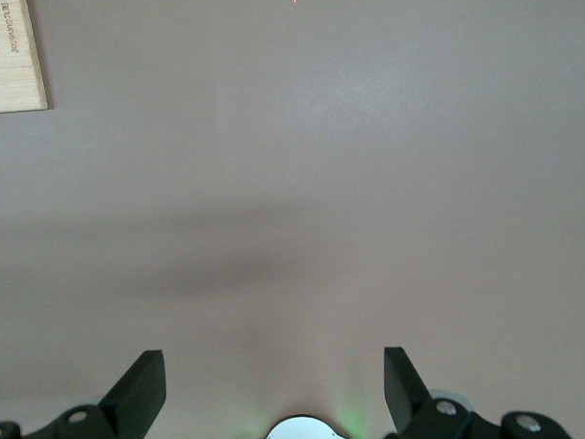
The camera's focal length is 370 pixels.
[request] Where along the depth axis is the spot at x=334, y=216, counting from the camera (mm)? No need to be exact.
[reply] 637 millimeters
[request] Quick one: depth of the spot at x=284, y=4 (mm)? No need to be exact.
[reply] 573 millimeters
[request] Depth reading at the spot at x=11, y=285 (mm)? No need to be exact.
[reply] 685 millimeters
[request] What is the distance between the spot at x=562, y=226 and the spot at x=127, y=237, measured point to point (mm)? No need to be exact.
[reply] 755 millimeters
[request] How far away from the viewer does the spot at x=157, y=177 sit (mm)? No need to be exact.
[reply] 636 millimeters
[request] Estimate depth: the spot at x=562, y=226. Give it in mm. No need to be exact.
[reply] 624 millimeters
